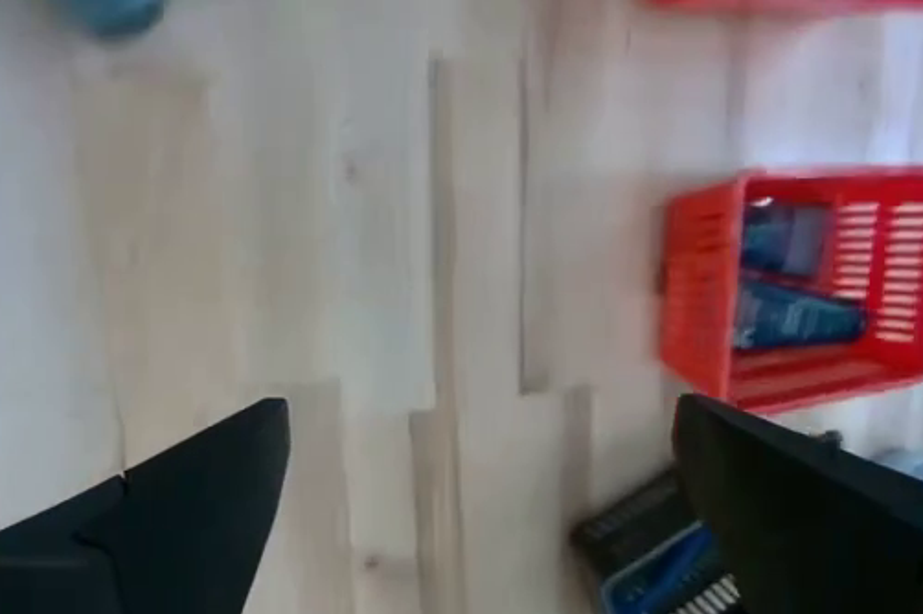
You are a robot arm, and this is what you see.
tool tip to the red basket @ column 894, row 203, distance please
329 mm from the fingertips.

